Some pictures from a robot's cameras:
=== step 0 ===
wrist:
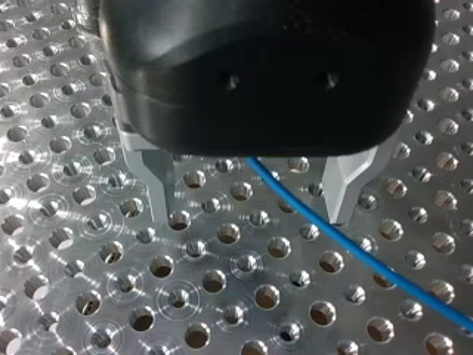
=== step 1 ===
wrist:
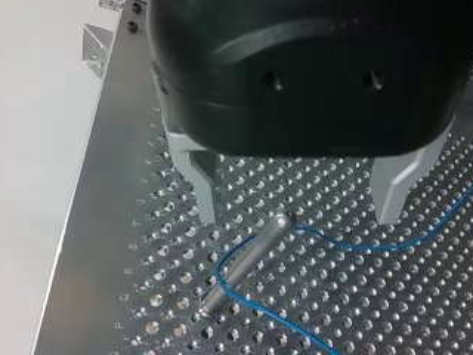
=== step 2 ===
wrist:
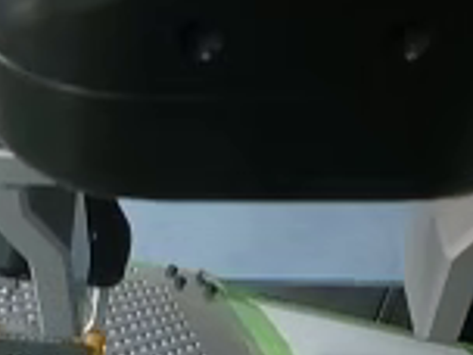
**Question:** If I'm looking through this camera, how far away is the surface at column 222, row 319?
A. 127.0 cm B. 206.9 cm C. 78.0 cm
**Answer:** C. 78.0 cm

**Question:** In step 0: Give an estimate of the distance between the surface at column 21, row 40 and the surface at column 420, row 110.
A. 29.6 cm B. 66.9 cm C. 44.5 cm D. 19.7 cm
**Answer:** D. 19.7 cm

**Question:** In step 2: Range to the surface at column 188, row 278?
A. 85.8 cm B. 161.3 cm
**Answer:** A. 85.8 cm

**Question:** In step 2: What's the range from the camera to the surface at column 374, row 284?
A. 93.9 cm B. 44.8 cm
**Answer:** A. 93.9 cm

